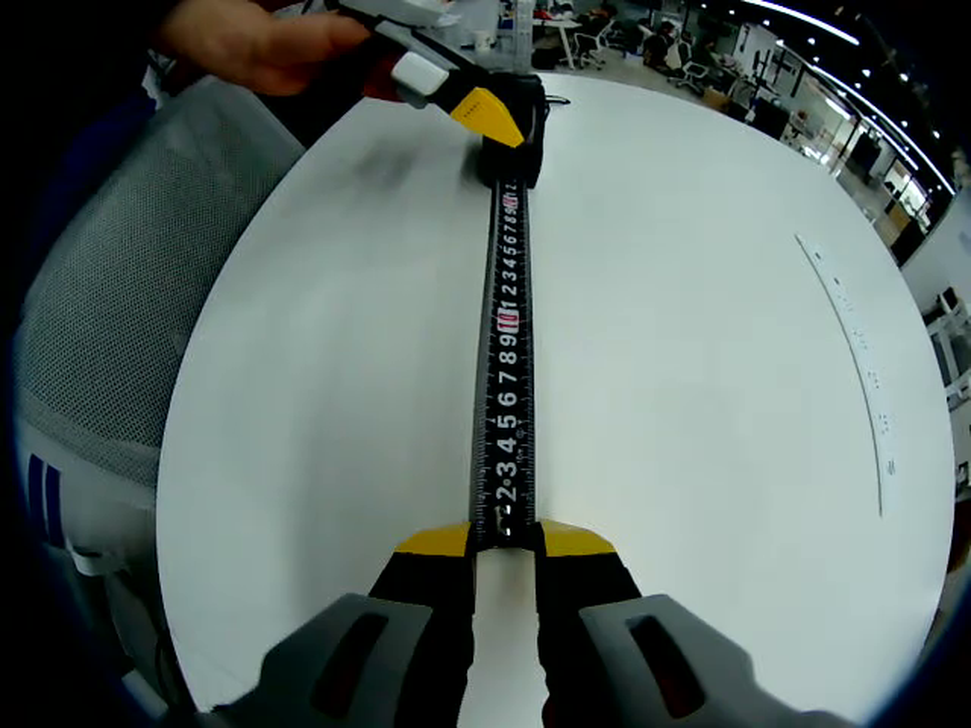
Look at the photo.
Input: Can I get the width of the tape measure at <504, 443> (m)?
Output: 0.023
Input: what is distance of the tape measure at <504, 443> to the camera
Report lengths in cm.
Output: 12.2
